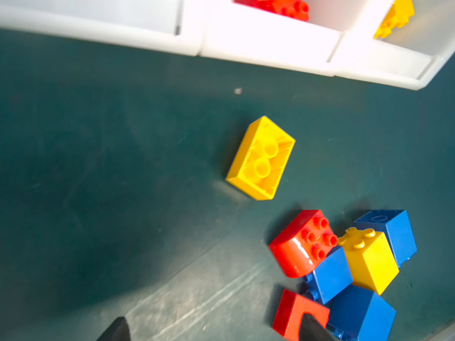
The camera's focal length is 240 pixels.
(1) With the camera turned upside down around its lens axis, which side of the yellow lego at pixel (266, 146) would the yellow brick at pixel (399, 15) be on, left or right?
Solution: Left.
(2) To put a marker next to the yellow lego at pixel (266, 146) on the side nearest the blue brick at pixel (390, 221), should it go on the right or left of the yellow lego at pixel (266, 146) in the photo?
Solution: Right.
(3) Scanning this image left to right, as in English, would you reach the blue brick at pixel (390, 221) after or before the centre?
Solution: After.
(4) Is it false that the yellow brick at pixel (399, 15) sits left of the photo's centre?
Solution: Yes.
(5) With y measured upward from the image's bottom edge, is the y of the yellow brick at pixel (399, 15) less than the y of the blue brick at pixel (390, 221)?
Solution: No.
